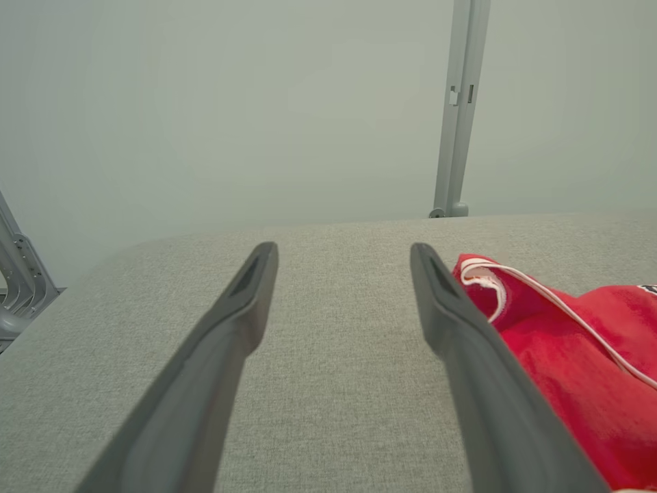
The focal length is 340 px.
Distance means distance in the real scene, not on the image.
From the spot at column 504, row 274 to the spot at column 272, row 404 it is 17 cm.
Relative to the camera, the spot at column 102, row 69 sits at a depth of 60 cm.
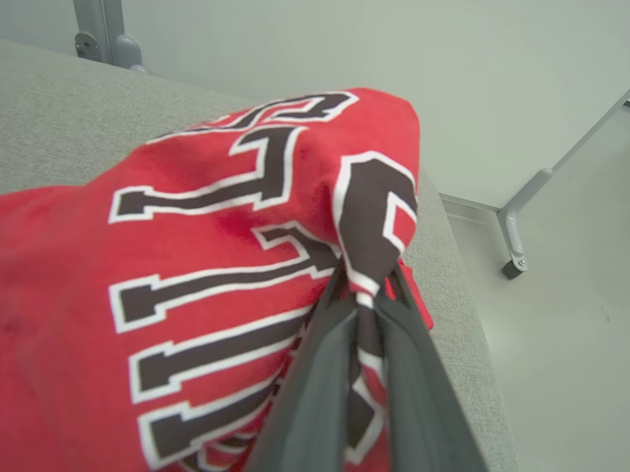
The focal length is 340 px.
From the spot at column 212, row 48 to the spot at column 373, row 55 it is 29 cm.
Relative to the camera, the spot at column 373, row 55 sits at a depth of 61 cm.
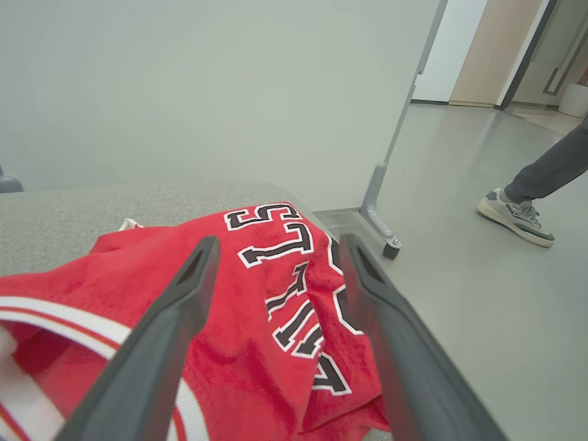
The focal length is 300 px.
From the spot at column 235, row 170 to the spot at column 353, row 177 it is 38 cm.
Relative to the camera, the spot at column 193, row 146 sits at a depth of 68 cm.
